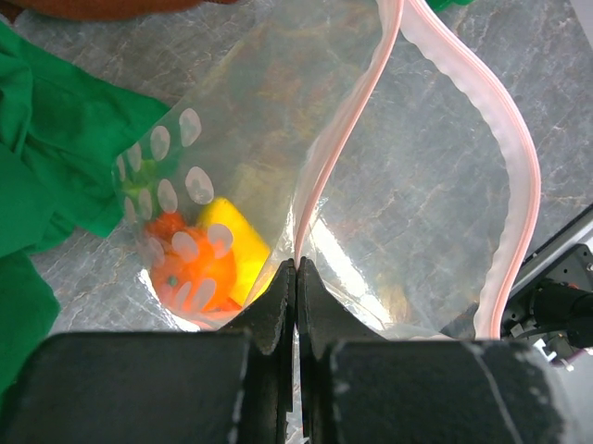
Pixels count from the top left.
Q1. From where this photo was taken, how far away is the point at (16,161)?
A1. From the viewpoint of this photo, the point at (16,161) is 29 cm away.

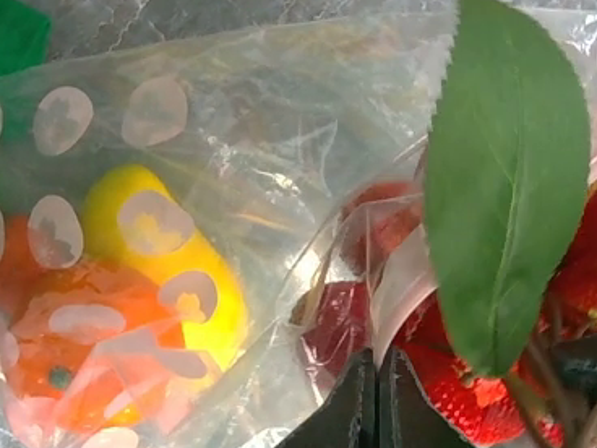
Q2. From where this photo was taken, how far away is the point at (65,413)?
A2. From the viewpoint of this photo, the point at (65,413) is 27 cm away.

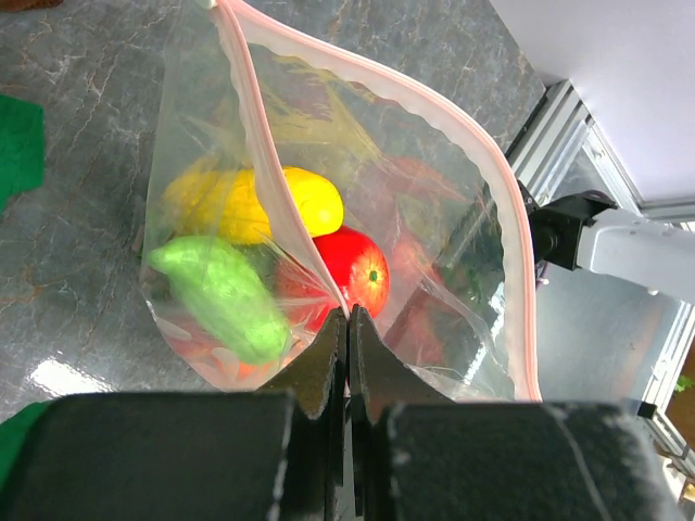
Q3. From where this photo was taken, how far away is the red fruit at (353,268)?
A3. From the viewpoint of this photo, the red fruit at (353,268) is 28 cm away.

